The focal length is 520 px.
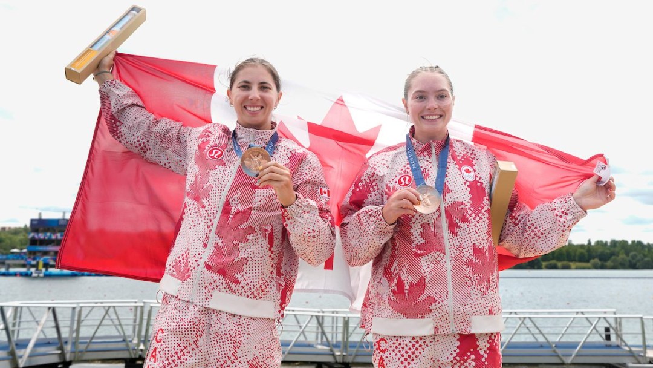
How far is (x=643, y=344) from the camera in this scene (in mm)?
10328

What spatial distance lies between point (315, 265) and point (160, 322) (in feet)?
2.48

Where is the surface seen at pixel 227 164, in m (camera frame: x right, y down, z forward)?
(-0.49, -0.09, 2.55)

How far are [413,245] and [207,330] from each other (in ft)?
3.29

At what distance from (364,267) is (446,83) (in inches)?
49.2

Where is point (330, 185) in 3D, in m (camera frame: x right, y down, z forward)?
(0.03, 0.01, 3.43)

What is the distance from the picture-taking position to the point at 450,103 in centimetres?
270

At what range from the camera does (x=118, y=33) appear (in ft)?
10.5

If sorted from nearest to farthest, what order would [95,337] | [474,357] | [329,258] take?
[474,357]
[329,258]
[95,337]

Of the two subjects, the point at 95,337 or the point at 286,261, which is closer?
the point at 286,261

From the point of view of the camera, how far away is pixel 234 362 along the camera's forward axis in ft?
7.28

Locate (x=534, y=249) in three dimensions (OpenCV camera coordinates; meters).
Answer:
(1.07, 0.34, 2.68)

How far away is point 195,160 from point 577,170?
86.5 inches

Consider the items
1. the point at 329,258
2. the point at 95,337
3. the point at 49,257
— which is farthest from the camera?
the point at 49,257

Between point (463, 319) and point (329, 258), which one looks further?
point (329, 258)

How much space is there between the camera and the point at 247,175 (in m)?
2.49

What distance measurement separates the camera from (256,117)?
2732mm

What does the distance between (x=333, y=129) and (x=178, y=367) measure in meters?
1.89

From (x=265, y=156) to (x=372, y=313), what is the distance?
89 cm

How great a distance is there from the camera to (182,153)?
293 centimetres

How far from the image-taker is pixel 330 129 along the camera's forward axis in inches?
140

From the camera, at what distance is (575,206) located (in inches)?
103

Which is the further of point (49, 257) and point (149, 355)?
point (49, 257)
